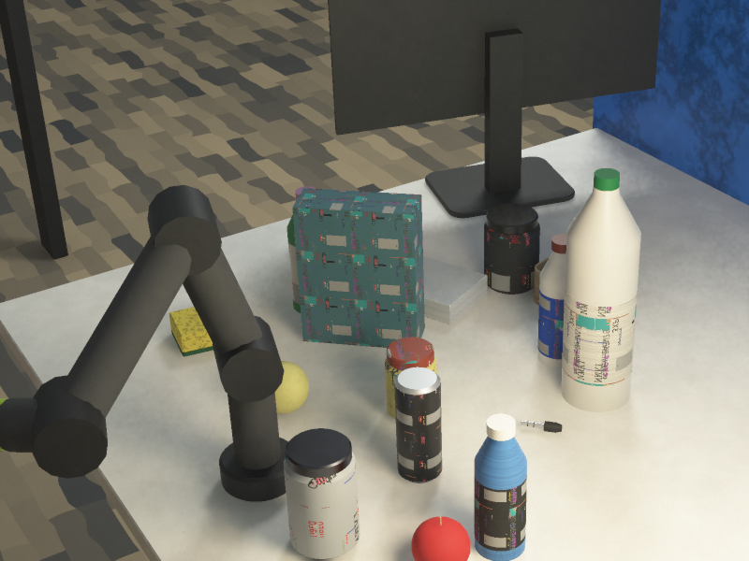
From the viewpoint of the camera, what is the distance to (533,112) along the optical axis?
13.492 ft

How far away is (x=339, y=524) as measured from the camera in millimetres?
1423

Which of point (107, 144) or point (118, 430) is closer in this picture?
point (118, 430)

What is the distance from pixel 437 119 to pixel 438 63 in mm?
95

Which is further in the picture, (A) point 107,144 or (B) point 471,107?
(A) point 107,144

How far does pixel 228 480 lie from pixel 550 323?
0.474m

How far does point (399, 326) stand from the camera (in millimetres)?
1793

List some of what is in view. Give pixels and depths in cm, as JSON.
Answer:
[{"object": "plug", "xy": [545, 425], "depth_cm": 162.8}, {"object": "monitor", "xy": [486, 75], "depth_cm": 210.9}]

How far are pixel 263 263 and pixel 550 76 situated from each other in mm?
562

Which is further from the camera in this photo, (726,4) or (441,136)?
(441,136)

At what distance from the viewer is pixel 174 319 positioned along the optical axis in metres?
1.837

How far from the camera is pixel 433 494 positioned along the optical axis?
5.049 ft

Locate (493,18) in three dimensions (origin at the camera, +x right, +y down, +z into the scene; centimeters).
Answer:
(18.7, -41.2, 207.5)

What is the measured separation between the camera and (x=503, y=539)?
4.654ft

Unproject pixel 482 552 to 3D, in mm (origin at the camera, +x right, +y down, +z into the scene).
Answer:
(118, 296, 1439)

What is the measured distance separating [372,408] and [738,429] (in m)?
0.455

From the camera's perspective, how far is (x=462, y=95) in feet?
6.971

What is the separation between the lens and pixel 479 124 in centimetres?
404.7
